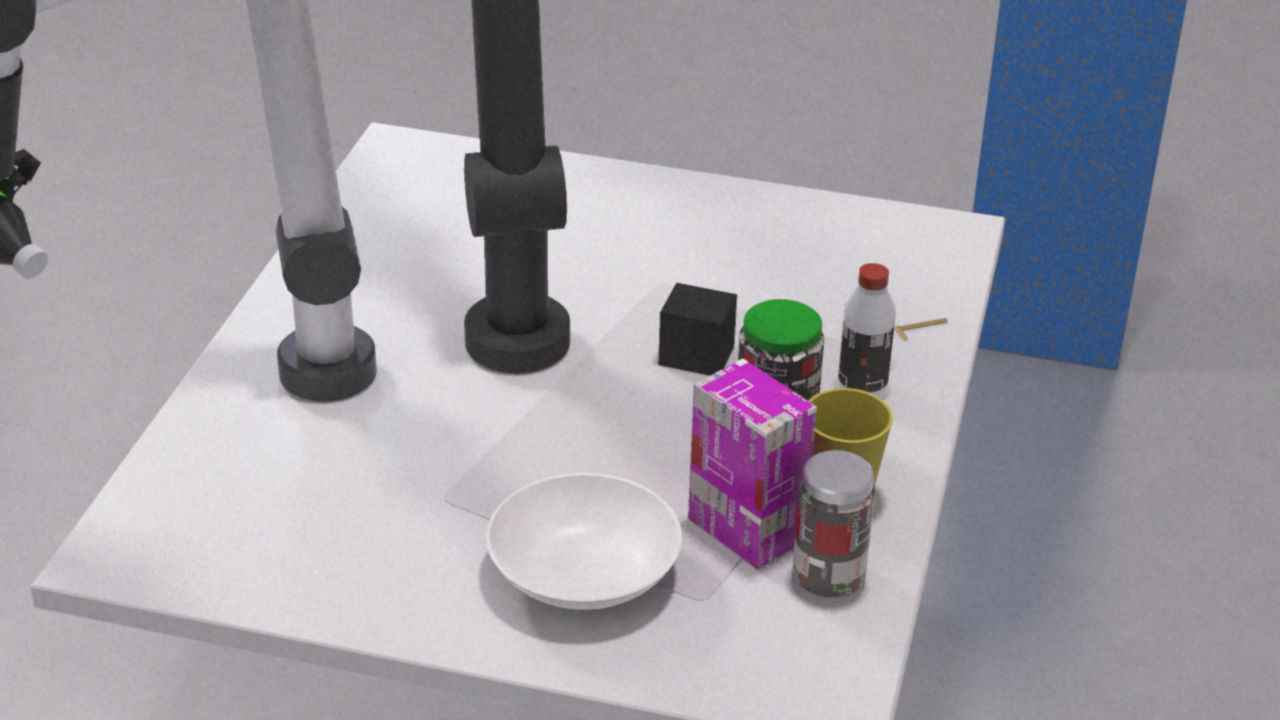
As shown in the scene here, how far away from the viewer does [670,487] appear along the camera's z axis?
2045mm

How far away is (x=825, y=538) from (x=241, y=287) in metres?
1.99

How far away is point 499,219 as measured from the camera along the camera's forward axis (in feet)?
6.85

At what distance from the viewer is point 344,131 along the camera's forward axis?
13.427ft

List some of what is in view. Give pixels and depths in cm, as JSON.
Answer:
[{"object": "box", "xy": [697, 329], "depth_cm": 216.4}]

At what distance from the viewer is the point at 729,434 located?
1.90 meters

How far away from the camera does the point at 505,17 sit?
6.623 ft

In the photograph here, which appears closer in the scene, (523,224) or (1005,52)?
(523,224)

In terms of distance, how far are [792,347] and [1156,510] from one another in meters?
1.38

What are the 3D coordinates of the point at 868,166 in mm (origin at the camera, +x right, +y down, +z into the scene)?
(433, -367, 4025)

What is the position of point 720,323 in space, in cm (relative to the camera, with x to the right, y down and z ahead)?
(8.1, -3.7, 215.1)

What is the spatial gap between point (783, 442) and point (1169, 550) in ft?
4.71

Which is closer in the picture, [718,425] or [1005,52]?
[718,425]

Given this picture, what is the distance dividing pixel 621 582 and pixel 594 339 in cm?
38.9

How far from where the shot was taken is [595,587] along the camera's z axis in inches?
75.65

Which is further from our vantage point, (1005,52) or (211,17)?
(211,17)

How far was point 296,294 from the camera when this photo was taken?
6.791 feet

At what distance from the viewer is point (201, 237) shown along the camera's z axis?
3779 millimetres
